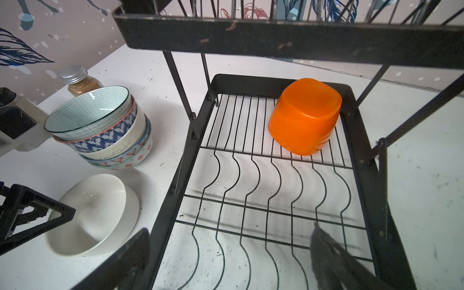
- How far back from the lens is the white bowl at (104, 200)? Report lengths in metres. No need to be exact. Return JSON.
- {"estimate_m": 0.30}
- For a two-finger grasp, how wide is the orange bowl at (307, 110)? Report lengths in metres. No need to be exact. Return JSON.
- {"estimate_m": 0.10}
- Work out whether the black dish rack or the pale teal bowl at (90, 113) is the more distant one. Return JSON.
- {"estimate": "pale teal bowl"}
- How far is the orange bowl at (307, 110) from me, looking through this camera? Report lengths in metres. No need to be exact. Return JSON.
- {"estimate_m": 0.25}
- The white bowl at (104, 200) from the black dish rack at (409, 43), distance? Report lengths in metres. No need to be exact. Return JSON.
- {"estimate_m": 0.41}
